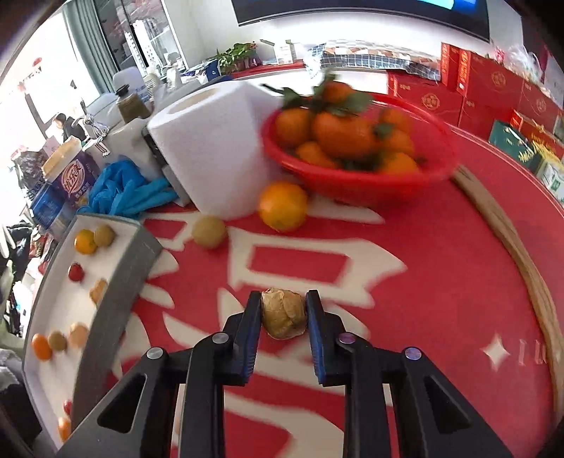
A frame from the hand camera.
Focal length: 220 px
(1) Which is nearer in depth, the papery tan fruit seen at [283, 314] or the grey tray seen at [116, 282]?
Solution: papery tan fruit
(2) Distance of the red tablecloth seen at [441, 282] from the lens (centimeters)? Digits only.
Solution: 12
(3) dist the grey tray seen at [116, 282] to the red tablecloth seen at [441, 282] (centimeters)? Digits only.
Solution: 24
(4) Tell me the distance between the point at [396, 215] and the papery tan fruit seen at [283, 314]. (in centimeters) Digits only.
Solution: 12
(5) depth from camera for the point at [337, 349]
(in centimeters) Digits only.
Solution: 7
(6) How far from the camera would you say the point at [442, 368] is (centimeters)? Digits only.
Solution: 9
